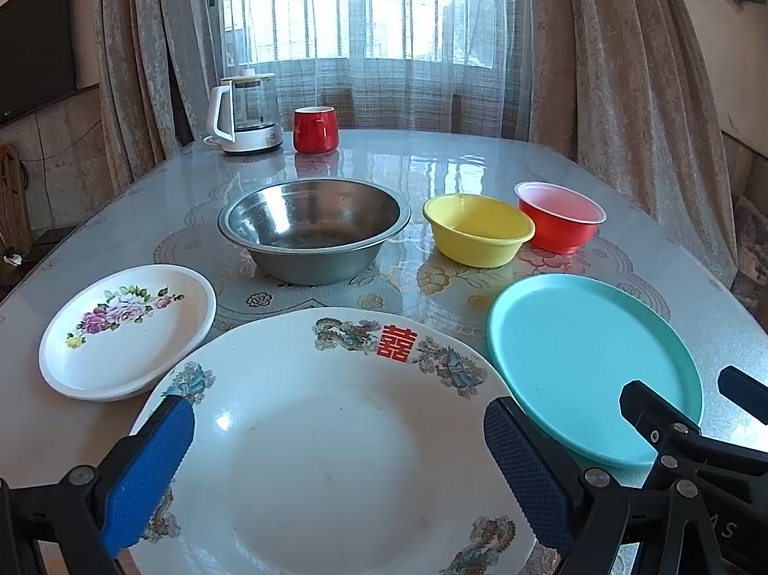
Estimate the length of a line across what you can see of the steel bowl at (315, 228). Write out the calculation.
Actual size ≈ 15.0 cm
Edges: (226, 239), (407, 224)
Size in the image = √((407 − 226)² + (239 − 224)²) = 182 px
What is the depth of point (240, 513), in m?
0.15
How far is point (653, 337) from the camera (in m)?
0.24
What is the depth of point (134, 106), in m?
1.02
